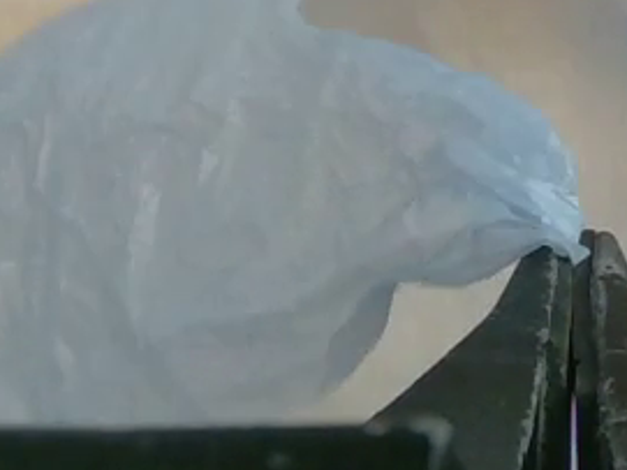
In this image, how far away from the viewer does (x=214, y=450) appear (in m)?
0.04

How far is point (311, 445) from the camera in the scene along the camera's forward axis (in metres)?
0.04

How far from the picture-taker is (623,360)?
93 mm

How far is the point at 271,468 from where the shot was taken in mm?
36

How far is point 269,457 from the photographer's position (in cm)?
3.7

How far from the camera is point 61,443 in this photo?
0.04 meters

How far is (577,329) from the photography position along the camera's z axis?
0.11 m

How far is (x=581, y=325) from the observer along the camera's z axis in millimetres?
108
